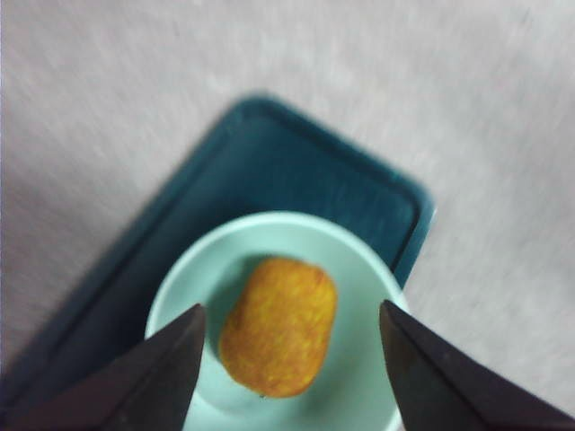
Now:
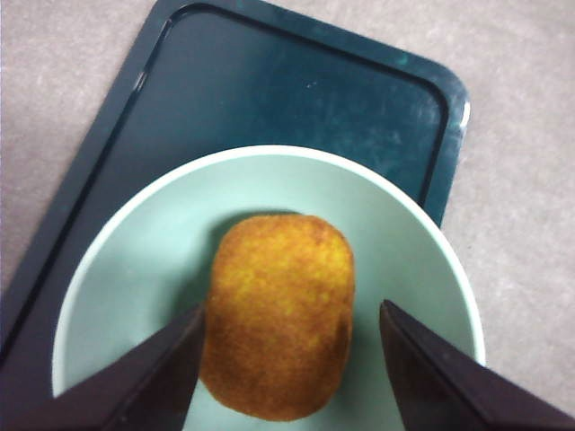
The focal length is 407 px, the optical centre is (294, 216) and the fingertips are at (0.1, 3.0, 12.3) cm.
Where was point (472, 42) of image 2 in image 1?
[445, 171]
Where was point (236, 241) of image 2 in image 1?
[267, 270]
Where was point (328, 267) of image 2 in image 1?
[322, 299]
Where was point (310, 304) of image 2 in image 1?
[307, 320]
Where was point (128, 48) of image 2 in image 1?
[209, 126]
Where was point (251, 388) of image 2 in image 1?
[259, 369]
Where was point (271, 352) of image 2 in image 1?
[278, 346]
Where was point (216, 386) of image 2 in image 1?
[235, 364]
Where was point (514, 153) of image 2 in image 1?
[461, 253]
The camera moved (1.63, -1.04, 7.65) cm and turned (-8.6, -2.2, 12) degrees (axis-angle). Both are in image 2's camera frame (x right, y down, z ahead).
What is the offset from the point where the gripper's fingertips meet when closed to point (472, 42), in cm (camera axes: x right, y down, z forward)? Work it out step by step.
Match in image 1: (445, 171)
Lens distortion: small
With the camera's turn undone = (445, 171) rotated by (8.6, 2.2, -12) degrees = (449, 73)
Parallax in y = 73 - 42 = 31 px
Pixels from centre = 73 - 216 = -143 px
Depth = (focal length * move down - pixels from centre * move ahead) / parallax = (407 * (-1.04) - (-143) * 7.65) / 31 = (-423.28 - (-1093.95)) / 31 = 670.67 / 31 = 21.6 cm
Right of the camera = (x - centre x) * depth / focal length = (472 - 294) * 21.6 / 407 = 9.4 cm
Down from the camera = (y - centre y) * depth / focal length = (42 - 216) * 21.6 / 407 = -9.2 cm
Offset = (right, down, depth) - fingertips = (9.4, -9.2, 21.6) - (0.1, 3.0, 12.3) = (9.3, -12.2, 9.3) cm
Between the fingers? no
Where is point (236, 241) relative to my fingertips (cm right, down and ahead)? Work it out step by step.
Match in image 1: (267, 270)
Lens distortion: small
With the camera's turn undone = (267, 270) rotated by (8.6, 2.2, -12) degrees = (288, 212)
Parallax in x = 288 - 236 = 52 px
Pixels from centre = 288 - 294 = -6 px
Depth = (focal length * move right - pixels from centre * move ahead) / parallax = (407 * 1.63 - (-6) * 7.65) / 52 = (663.41 - (-45.9)) / 52 = 709.31 / 52 = 13.6 cm
Right of the camera = (x - centre x) * depth / focal length = (236 - 294) * 13.6 / 407 = -1.9 cm
Down from the camera = (y - centre y) * depth / focal length = (241 - 216) * 13.6 / 407 = 0.8 cm
Offset = (right, down, depth) - fingertips = (-1.9, 0.8, 13.6) - (0.1, 3.0, 12.3) = (-2.0, -2.2, 1.3) cm
Between the fingers? no
